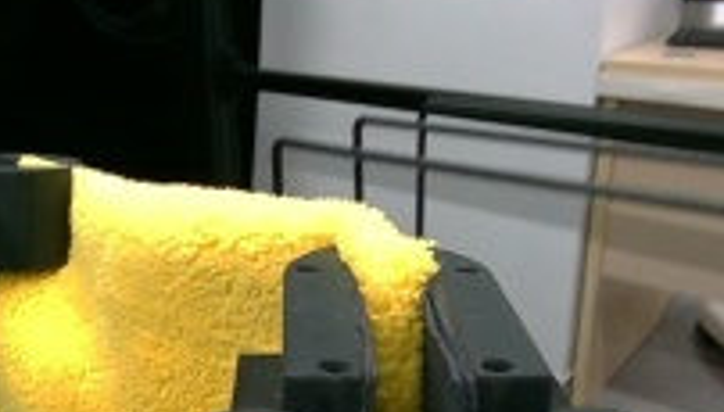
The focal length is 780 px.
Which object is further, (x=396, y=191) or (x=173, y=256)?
(x=396, y=191)

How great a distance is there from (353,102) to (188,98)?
16.43 inches

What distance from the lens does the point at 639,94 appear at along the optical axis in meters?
1.407

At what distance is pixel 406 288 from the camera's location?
0.104m

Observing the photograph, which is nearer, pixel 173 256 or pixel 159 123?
pixel 173 256

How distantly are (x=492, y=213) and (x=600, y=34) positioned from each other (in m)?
0.422

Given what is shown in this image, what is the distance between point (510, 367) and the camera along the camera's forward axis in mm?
80

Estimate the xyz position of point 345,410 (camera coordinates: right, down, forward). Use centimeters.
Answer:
(-0.2, 2.0, 7.6)

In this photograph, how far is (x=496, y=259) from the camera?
5.513ft

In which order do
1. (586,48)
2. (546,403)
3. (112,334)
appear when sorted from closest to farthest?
(546,403) → (112,334) → (586,48)

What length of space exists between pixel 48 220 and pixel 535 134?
1.439 m

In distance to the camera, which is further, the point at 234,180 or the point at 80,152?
the point at 234,180

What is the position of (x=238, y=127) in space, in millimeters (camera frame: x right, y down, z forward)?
(-275, -172, 1720)

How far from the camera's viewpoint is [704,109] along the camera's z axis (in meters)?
1.353

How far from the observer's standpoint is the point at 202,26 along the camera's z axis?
5.199 ft

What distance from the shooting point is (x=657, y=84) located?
1385mm

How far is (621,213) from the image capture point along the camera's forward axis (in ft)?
5.031

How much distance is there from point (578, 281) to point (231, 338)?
1.530 m

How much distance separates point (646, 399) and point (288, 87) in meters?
1.029

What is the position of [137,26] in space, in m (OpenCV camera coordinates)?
(-0.466, -0.370, 1.612)

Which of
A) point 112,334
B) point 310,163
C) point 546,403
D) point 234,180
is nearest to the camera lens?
point 546,403

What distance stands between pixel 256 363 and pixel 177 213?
0.058 metres

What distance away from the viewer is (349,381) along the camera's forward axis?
0.076 meters
